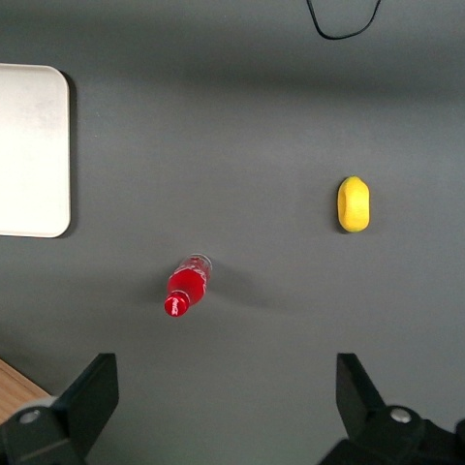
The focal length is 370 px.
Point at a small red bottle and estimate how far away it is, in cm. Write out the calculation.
Position in the image: (188, 281)
Endpoints: (168, 279), (205, 291)
Span in the image = √((205 − 168)² + (291 − 279)²) = 39 px
True span ≈ 5.1 cm
Distance from the camera = focal length × true span / span in the image = 370 × 5.1 / 39 = 48.4 cm
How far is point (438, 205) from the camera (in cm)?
61.2
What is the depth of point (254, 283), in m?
0.631
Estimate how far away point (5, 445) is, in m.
0.089
